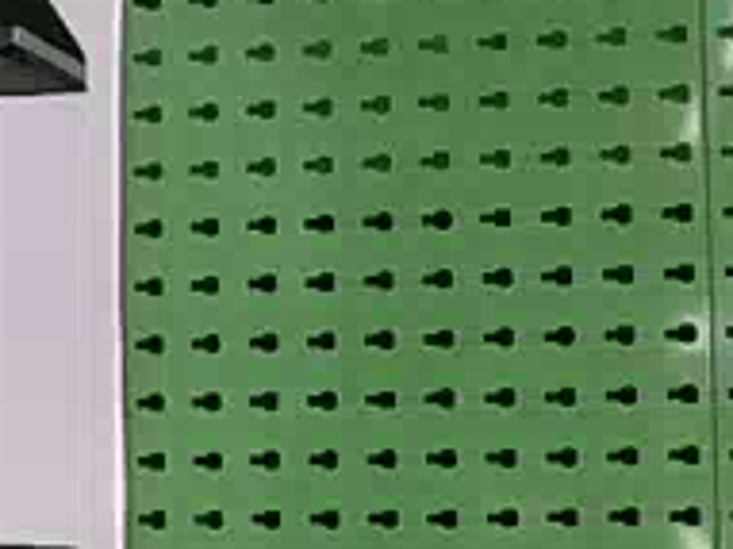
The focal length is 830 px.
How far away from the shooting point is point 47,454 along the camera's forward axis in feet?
2.360

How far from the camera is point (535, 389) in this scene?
67.4 cm

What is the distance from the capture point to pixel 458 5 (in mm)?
712

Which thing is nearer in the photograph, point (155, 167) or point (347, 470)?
point (347, 470)

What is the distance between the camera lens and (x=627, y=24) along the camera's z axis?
2.254 feet

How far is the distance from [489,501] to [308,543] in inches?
6.15

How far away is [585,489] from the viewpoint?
0.661 meters

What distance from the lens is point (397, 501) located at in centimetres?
68.5

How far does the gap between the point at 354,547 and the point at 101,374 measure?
260 millimetres

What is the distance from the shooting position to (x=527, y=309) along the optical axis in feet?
2.231

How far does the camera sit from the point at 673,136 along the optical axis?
673 millimetres

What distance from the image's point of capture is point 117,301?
0.734 m

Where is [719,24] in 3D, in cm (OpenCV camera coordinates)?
(29.5, -20.9, 67.5)

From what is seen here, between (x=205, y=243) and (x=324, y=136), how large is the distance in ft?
0.450

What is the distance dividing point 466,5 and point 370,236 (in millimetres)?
213

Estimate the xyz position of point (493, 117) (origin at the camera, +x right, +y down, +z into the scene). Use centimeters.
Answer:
(10.8, -13.2, 69.9)

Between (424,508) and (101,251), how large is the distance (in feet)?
1.146

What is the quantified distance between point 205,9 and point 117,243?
21.7 centimetres

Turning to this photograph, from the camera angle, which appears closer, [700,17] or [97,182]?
[700,17]

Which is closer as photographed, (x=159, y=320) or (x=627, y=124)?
(x=627, y=124)

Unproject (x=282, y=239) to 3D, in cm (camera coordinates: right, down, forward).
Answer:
(-7.0, -2.9, 71.8)
